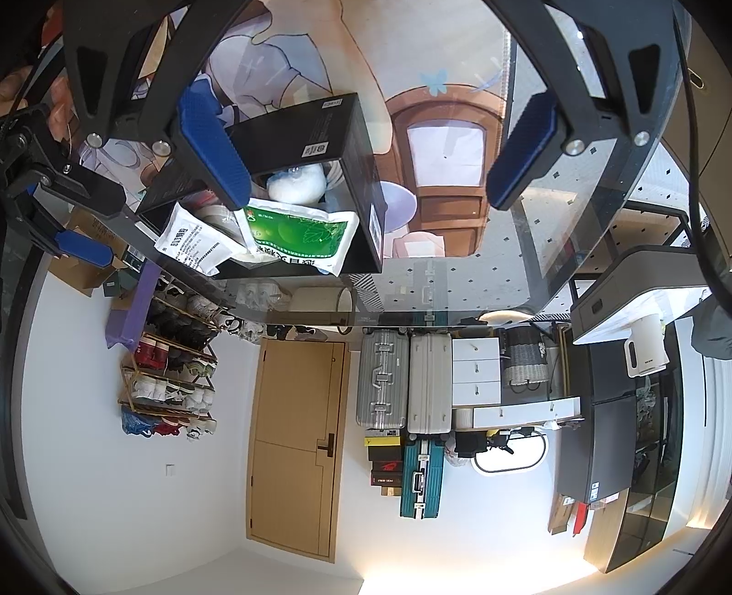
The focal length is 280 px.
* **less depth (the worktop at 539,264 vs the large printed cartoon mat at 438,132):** The large printed cartoon mat.
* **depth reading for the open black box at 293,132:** 142 mm.
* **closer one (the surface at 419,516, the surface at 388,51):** The surface at 388,51.
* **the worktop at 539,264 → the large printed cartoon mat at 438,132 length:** 254 mm.
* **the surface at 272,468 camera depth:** 2122 mm.
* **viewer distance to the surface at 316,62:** 129 mm.
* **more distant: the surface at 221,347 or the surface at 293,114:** The surface at 221,347.
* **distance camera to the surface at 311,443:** 2182 mm.
